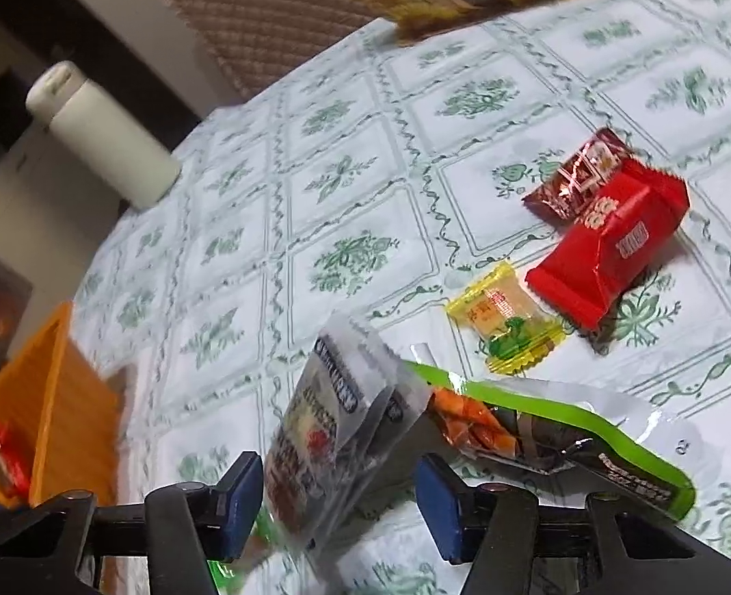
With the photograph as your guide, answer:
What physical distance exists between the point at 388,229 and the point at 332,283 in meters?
0.040

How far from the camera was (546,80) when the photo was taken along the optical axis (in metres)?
0.271

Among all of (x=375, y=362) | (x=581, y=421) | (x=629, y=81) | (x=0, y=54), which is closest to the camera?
(x=581, y=421)

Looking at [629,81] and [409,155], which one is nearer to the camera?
[629,81]

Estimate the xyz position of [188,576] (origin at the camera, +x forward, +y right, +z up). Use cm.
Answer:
(6.1, -2.5, -3.9)

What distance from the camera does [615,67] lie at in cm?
24.6

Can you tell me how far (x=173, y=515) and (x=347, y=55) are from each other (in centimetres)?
46.1

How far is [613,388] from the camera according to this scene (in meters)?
0.156

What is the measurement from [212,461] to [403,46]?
0.352 m

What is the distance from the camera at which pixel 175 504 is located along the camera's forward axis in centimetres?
8.3

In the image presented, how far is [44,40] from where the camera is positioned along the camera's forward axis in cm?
232.9

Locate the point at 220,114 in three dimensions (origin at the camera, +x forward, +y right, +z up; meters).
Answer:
(0.597, -0.178, 0.232)

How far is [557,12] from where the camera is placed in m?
0.309

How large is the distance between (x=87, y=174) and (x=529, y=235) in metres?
2.932

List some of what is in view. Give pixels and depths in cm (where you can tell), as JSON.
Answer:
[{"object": "green packet", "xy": [557, 436], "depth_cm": 12.4}, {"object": "yellow candy", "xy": [503, 319], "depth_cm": 18.3}, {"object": "dark red candy", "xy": [578, 176], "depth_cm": 19.5}, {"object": "orange tray", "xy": [18, 415], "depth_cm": 32.9}, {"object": "clear grey snack packet", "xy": [331, 423]}, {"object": "red packet", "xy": [605, 250], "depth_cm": 16.0}]

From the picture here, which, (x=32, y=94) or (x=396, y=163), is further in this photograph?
(x=32, y=94)

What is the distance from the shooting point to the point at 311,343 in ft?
0.811

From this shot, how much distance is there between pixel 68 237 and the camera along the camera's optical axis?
2251 mm
